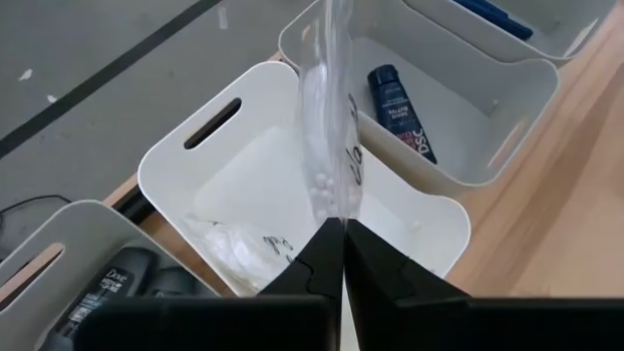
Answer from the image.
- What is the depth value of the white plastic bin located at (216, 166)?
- 28.5cm
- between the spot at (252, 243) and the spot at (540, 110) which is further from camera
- the spot at (540, 110)
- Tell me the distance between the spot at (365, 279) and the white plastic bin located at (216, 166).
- 23.4cm
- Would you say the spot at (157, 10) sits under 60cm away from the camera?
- no
